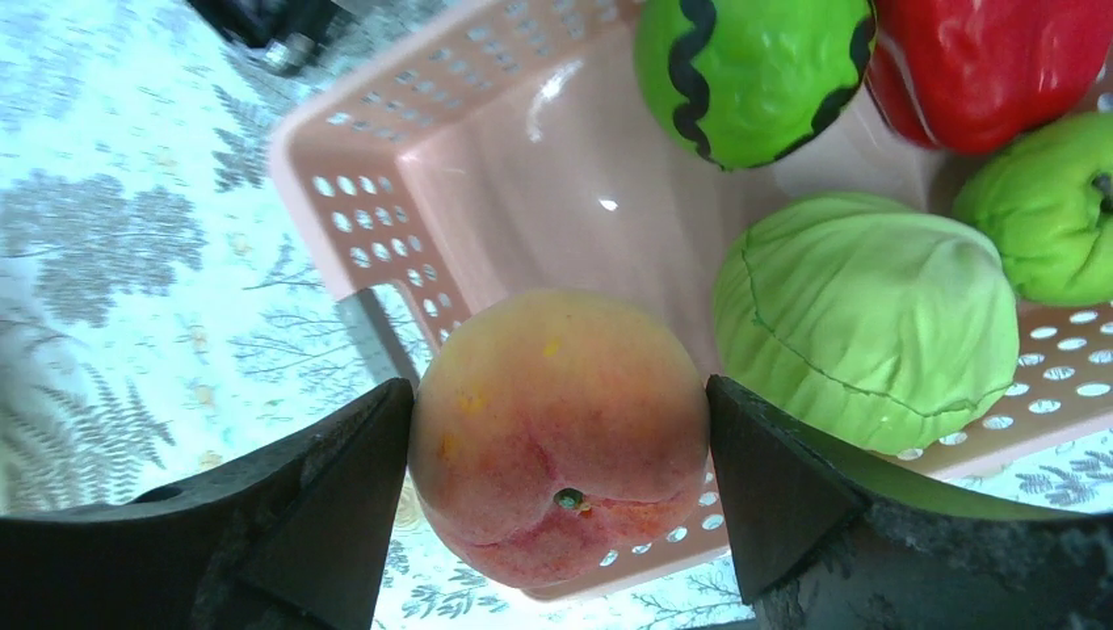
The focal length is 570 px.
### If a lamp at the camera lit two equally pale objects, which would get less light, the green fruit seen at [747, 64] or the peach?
The green fruit

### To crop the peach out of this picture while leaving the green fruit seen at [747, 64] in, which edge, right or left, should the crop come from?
Left

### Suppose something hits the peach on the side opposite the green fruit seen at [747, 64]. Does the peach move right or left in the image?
Right

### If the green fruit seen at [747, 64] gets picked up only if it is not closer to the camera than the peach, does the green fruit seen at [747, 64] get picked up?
Yes

